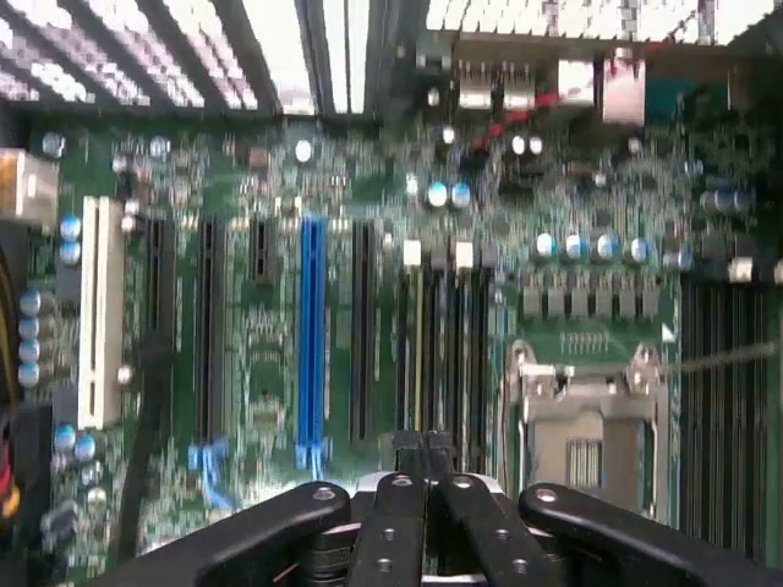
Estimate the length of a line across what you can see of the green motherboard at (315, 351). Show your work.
True size ≈ 26.2 cm
Opposite edges: (59, 351), (679, 351)
Apparent size = 679 - 59 = 620 px
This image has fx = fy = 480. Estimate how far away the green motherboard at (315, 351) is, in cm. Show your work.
Depth = focal length * true size / apparent size = 480 * 26.2 / 620 = 20.3 cm
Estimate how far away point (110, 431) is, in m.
0.194
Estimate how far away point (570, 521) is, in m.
0.092
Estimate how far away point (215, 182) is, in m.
0.199
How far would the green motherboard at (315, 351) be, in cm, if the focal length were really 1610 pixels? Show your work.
Depth = focal length * true size / apparent size = 1610 * 26.2 / 620 = 68.0 cm
